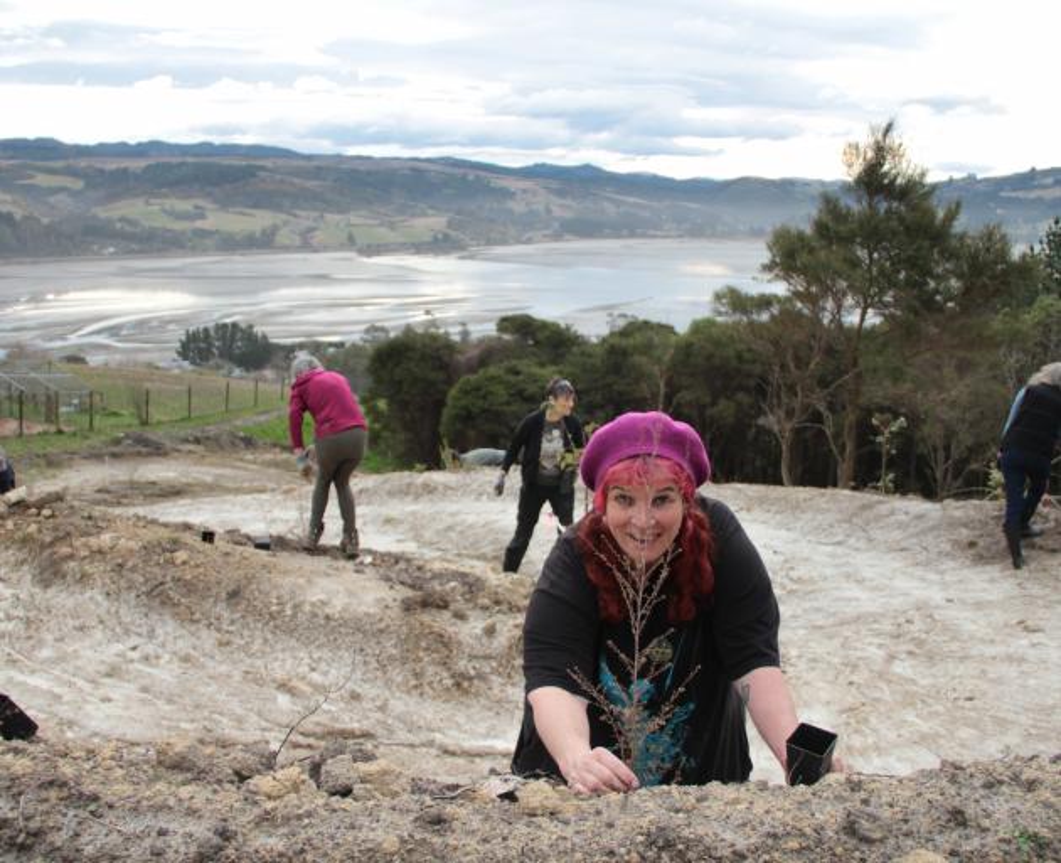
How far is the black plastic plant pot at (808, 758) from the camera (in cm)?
246.7
